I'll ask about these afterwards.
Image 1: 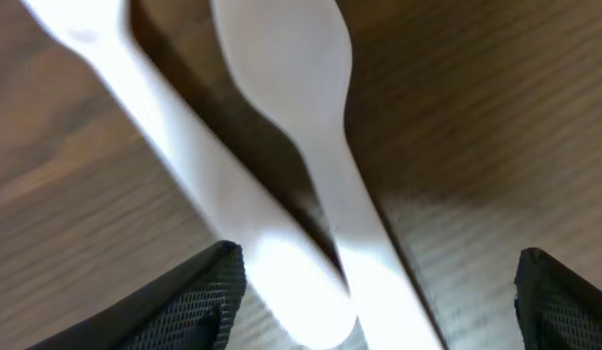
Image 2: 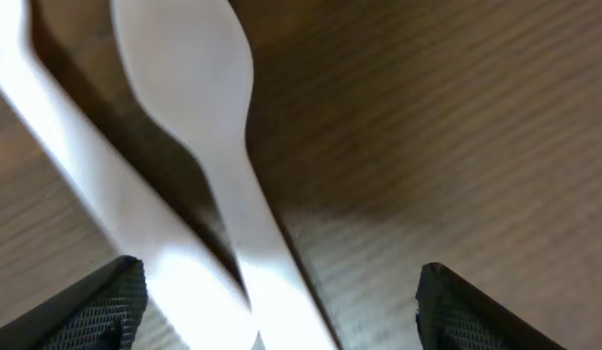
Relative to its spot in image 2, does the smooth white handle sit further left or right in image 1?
right
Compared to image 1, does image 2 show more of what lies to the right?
yes
